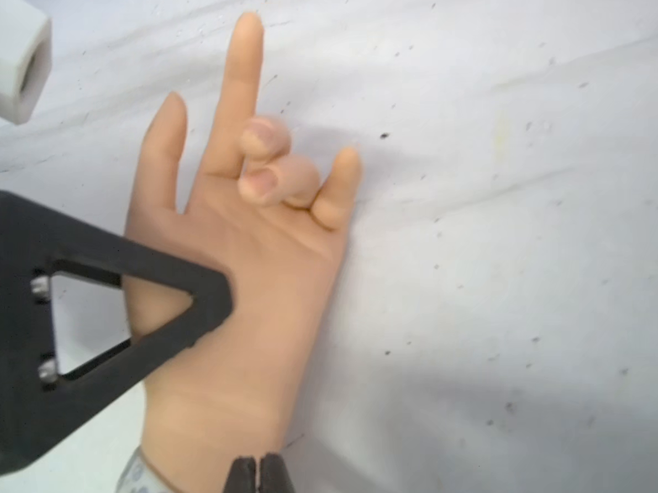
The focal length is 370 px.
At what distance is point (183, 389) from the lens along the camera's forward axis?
0.12 metres

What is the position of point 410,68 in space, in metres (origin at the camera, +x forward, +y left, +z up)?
(0.210, -0.039, 0.085)

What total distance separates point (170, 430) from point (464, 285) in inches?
4.80

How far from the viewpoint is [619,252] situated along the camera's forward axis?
157 mm

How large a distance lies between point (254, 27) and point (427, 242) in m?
0.11

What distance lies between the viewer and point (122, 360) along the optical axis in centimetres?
9.4

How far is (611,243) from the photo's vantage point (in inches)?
6.27

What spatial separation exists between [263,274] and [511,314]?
9.4cm

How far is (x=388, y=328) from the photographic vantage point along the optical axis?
0.519 feet

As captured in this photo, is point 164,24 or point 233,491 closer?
point 233,491

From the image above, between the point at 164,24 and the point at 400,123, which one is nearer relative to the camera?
the point at 400,123

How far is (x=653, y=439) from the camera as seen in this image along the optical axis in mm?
134

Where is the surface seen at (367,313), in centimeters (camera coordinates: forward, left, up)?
(16.1, -1.5, -2.6)

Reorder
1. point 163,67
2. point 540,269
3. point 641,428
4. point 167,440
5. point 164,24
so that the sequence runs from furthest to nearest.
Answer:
point 164,24 > point 163,67 > point 540,269 > point 641,428 > point 167,440

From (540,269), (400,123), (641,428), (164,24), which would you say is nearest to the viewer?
(641,428)

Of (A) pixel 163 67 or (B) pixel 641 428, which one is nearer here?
(B) pixel 641 428

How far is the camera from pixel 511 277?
15.9 cm

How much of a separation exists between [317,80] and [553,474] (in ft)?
0.64

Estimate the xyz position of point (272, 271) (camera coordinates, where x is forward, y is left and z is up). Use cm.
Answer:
(14.4, 2.3, -0.9)

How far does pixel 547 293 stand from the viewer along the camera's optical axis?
155 millimetres

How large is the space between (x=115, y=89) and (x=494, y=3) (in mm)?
246

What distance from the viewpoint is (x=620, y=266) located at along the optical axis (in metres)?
0.15

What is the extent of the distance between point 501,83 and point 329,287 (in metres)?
0.12
